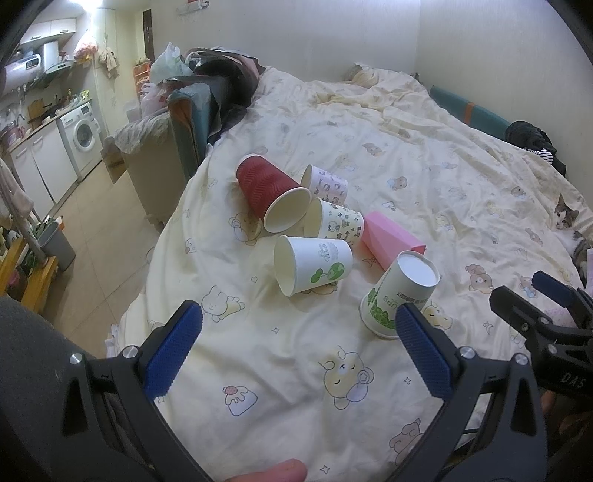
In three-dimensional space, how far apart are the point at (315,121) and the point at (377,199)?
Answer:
43.0 cm
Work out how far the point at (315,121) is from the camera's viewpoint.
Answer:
70.6 cm
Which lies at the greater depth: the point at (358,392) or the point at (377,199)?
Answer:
The point at (377,199)
